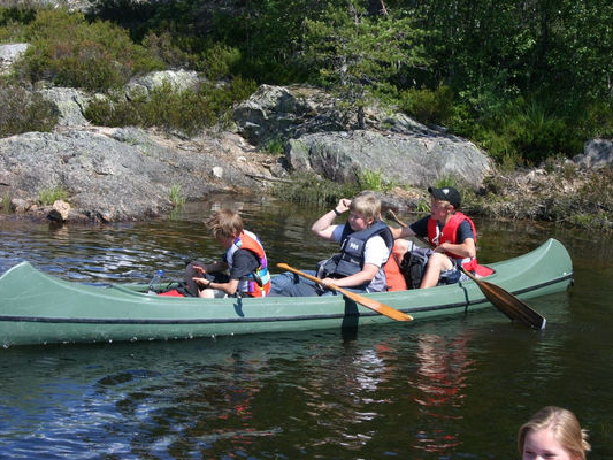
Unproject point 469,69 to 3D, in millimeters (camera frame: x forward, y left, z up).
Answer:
(19541, -4002, 3931)

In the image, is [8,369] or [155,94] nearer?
[8,369]

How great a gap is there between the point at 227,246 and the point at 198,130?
1168cm

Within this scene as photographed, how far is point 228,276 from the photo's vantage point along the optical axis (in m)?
7.14

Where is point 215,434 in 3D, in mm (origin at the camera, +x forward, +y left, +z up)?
(4851, 549, -1235)

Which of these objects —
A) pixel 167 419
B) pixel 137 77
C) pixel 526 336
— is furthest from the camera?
pixel 137 77

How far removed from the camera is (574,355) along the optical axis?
269 inches

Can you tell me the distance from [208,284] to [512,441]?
2.94 meters

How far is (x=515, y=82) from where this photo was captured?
1999 centimetres

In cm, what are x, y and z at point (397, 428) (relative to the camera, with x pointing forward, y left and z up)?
(505, -57, -125)

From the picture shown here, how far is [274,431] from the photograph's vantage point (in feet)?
16.2

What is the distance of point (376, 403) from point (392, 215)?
3.40 metres

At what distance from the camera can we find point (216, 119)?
1849 centimetres

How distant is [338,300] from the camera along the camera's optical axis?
7.25m

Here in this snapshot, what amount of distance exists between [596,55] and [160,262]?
12478 mm

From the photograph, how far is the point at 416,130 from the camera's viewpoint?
1804cm

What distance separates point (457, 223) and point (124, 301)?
3.41 meters

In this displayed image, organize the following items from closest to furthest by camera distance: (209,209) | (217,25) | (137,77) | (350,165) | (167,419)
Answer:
(167,419), (209,209), (350,165), (137,77), (217,25)

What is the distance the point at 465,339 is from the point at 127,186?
750cm

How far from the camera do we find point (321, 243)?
1147cm

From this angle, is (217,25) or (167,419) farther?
(217,25)

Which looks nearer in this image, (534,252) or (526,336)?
(526,336)

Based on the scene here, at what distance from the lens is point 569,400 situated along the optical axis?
5.71 metres
